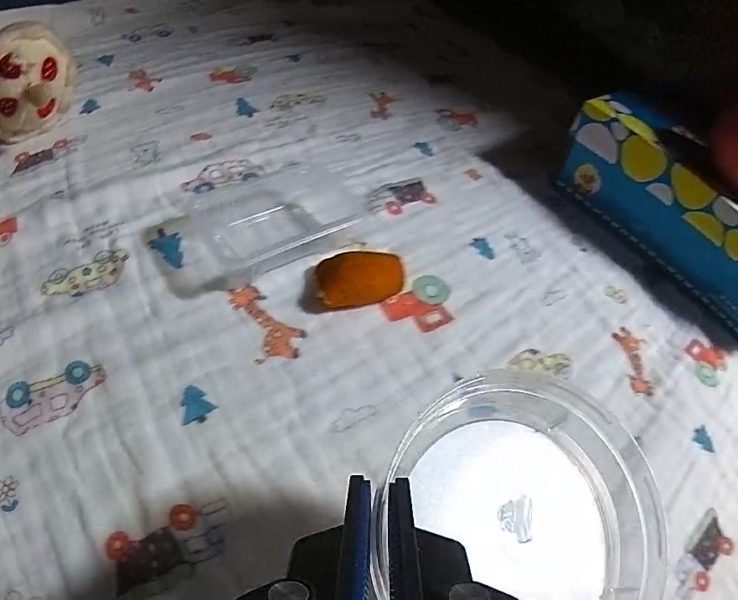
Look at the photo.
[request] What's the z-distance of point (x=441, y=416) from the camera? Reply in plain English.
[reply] About 14.5 cm.
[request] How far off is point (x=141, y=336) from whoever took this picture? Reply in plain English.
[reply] Depth: 22.7 cm.
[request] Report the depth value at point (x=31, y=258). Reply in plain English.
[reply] Looks like 24.1 cm.
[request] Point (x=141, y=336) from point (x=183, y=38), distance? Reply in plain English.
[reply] About 38.0 cm.
